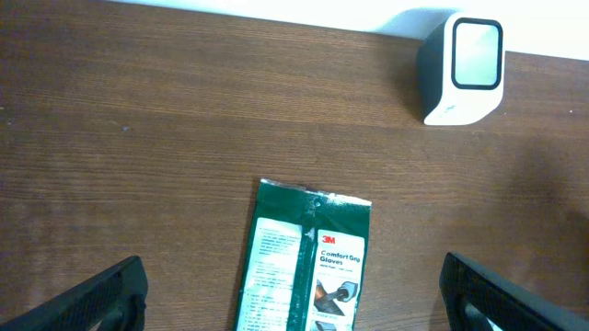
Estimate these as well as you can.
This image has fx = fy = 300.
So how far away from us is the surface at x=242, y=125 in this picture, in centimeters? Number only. 37
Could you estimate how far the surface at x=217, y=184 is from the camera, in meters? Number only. 0.34
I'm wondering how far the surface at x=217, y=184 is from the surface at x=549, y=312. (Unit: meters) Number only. 0.32
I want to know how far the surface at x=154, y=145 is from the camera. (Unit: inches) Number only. 13
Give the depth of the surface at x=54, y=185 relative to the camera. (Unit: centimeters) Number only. 31
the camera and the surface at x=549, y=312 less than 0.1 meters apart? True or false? True
